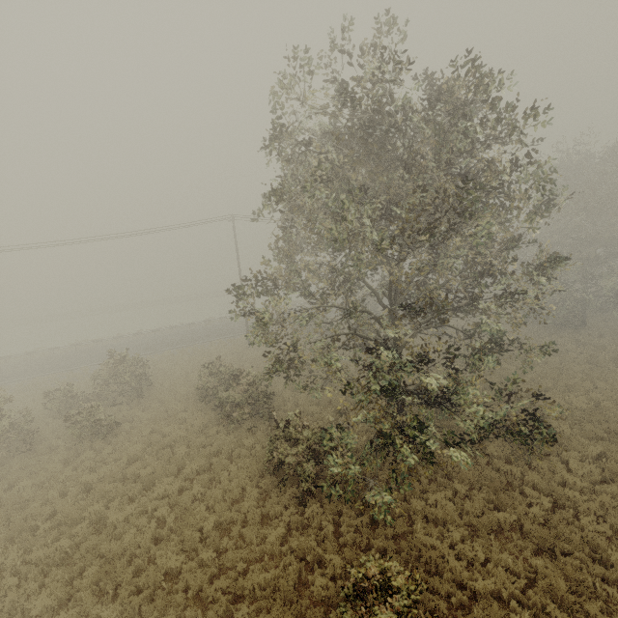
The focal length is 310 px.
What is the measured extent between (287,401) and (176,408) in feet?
21.4

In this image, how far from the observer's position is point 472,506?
33.8ft

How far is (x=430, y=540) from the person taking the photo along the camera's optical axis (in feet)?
30.3

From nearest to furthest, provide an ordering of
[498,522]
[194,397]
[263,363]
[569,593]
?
[569,593]
[498,522]
[194,397]
[263,363]

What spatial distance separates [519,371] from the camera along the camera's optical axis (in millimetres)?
18828

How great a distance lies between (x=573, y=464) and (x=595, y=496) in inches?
81.1

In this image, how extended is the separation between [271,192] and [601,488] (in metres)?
14.3

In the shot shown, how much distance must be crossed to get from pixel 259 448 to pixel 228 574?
522cm

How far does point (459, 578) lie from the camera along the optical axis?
8.26 meters

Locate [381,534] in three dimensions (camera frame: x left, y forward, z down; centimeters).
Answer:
(-229, 969, 707)

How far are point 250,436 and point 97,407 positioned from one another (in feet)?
27.8

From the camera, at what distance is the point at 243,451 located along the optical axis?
45.7 feet

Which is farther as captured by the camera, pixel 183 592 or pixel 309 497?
pixel 309 497

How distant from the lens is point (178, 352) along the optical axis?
99.2ft

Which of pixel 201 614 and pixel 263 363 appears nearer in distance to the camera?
pixel 201 614

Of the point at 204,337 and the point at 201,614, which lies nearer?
the point at 201,614

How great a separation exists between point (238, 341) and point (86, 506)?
65.6 feet

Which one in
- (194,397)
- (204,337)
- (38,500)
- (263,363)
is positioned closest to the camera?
(38,500)

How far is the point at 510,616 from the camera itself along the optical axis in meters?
7.28

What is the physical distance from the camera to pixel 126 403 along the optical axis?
20.0m

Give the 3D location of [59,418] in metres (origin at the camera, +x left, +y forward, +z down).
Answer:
(15.21, 18.83, 6.68)

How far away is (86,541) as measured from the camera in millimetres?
10539
